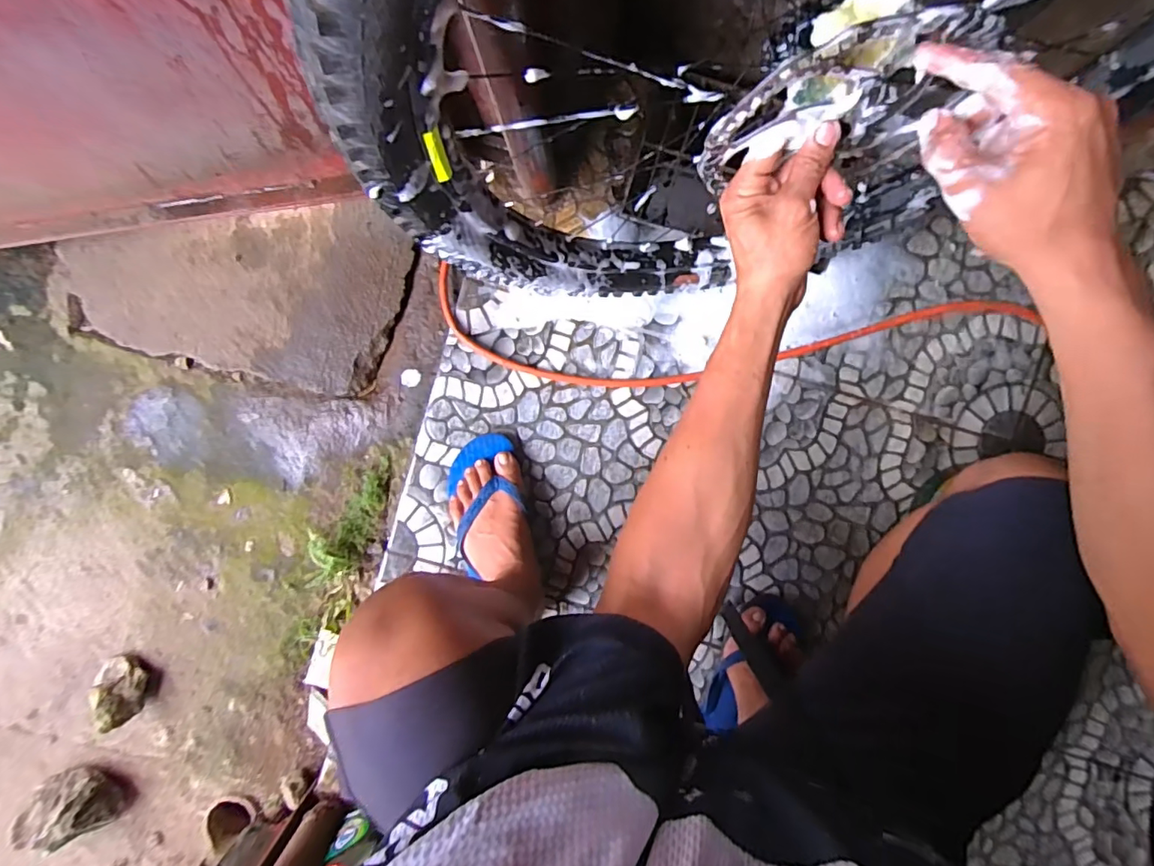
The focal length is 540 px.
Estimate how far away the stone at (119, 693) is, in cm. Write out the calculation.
Edge pixels: (133, 654), (101, 733)
Actual span ≈ 12.4 cm
Span in the image = √((133 − 101)² + (733 − 654)²) = 85 px
Depth = focal length × actual span ÷ span in the image = 540 × 12.4 ÷ 85 = 78.8 cm
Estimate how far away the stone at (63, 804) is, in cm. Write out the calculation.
Edge pixels: (10, 844), (128, 782)
Actual span ≈ 19.3 cm
Span in the image = √((128 − 10)² + (844 − 782)²) = 133 px
Depth = focal length × actual span ÷ span in the image = 540 × 19.3 ÷ 133 = 78.4 cm
